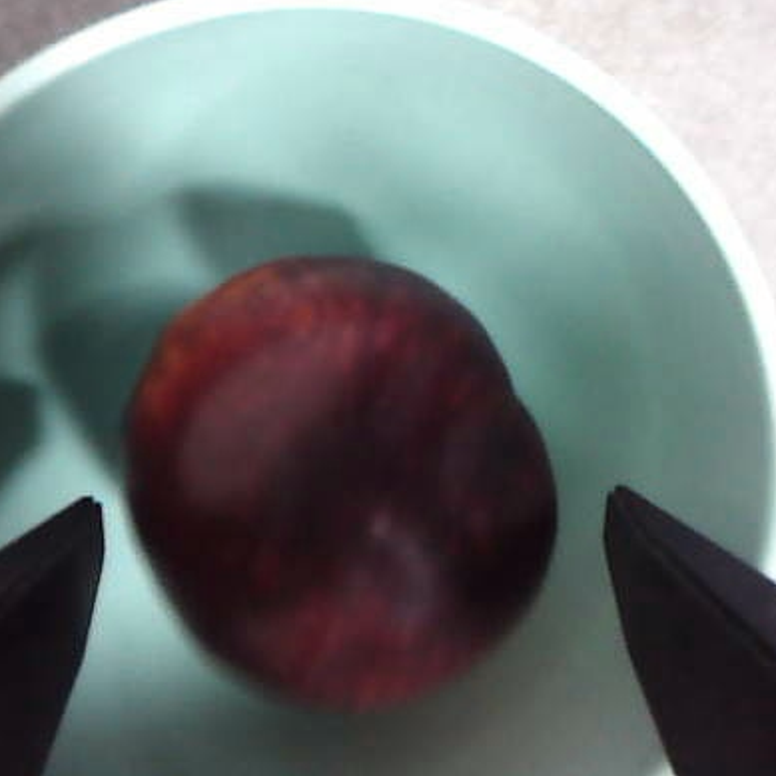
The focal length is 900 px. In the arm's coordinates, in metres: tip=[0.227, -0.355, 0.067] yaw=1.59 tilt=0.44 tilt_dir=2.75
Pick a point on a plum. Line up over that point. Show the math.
Plum: pixel (338, 499)
Where the gripper would land: (365, 518)
Error right in the picture ≈ -0.007 m
Error up in the picture ≈ 0.006 m
Picture right, in the arm's axes = (cos(yaw), sin(yaw)) = (cos(1.59), sin(1.59)) = (-0.019, 1.000)
Picture up, in the arm's axes = (-sin(yaw), cos(yaw)) = (-1.000, -0.019)
Move = error right × picture right + error up × picture up = -0.007 × (-0.019, 1.000) + 0.006 × (-1.000, -0.019) = (-0.006, -0.007) m
New position = tip + move = (0.227, -0.355) + (-0.006, -0.007) = (0.221, -0.362) m
Length of the move = √((-0.006)² + (-0.007)²) = 0.009 m
Already lined up (within 0.02 m)? 0.009 < 0.02, so yes
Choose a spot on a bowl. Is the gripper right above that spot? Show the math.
Bowl: pixel (306, 0)
Where the gripper would land: (365, 518)
Error right in the picture ≈ -0.010 m
Error up in the picture ≈ 0.063 m
Picture right, in the arm's axes = (cos(yaw), sin(yaw)) = (cos(1.59), sin(1.59)) = (-0.019, 1.000)
Picture up, in the arm's axes = (-sin(yaw), cos(yaw)) = (-1.000, -0.019)
Move = error right × picture right + error up × picture up = -0.010 × (-0.019, 1.000) + 0.063 × (-1.000, -0.019) = (-0.063, -0.011) m
New position = tip + move = (0.227, -0.355) + (-0.063, -0.011) = (0.164, -0.366) m
Length of the move = √((-0.063)² + (-0.011)²) = 0.064 m
Lined up (within 0.02 m)? 0.064 ≥ 0.02, so no
